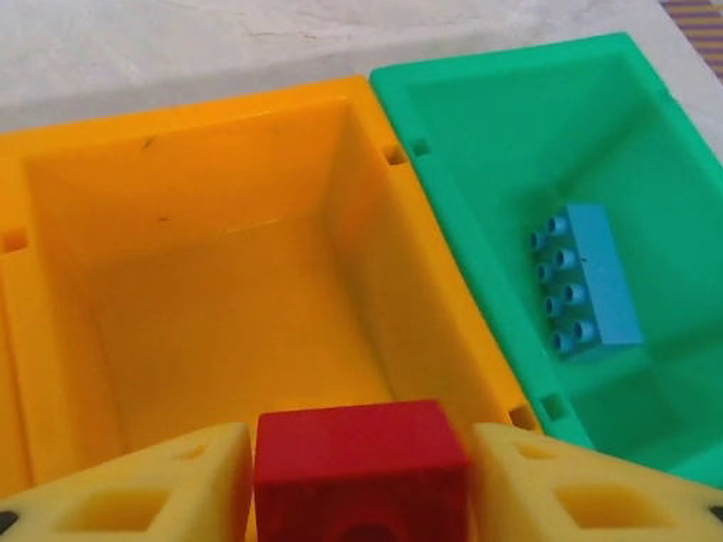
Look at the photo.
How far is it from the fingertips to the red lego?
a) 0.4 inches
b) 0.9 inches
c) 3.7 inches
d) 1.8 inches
a
